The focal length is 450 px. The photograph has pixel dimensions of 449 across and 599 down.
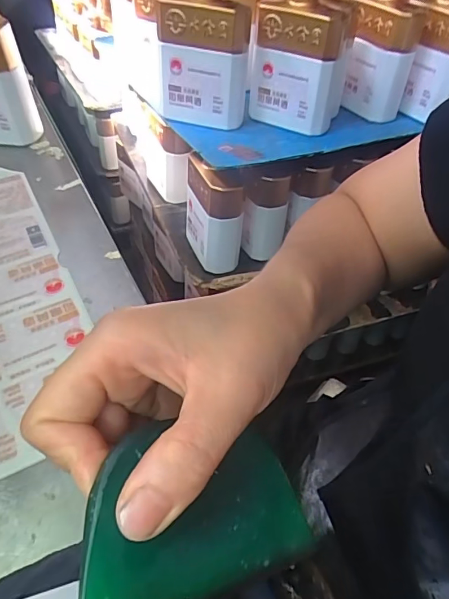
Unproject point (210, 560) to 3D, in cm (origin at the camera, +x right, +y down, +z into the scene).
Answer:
(-0.5, 8.7, 14.9)

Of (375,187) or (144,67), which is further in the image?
(144,67)

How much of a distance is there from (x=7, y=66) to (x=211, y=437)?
0.55 meters

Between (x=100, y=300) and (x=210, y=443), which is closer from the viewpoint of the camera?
(x=210, y=443)

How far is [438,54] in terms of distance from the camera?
575 mm

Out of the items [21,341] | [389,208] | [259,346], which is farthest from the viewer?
[21,341]

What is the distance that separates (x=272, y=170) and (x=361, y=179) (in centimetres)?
24.8

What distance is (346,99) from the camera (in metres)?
0.65

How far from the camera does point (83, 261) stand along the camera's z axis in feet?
1.46

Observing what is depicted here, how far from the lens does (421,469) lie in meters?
0.21

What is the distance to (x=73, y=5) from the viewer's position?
3.613ft

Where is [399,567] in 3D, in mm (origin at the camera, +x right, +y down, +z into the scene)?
(88, 136, 224)

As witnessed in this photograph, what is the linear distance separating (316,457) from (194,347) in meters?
0.23

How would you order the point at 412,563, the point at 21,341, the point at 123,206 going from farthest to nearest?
the point at 123,206 > the point at 21,341 > the point at 412,563

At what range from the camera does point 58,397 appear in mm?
149

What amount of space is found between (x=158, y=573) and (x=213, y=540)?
2.2 centimetres

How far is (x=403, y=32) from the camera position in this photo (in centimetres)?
55.4

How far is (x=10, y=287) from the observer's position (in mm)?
422

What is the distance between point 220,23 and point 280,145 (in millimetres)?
149

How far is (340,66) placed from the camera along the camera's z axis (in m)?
0.55

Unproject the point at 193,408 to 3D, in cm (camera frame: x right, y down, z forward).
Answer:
(-1.0, 3.6, 14.7)

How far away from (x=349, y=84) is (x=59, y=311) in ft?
1.67
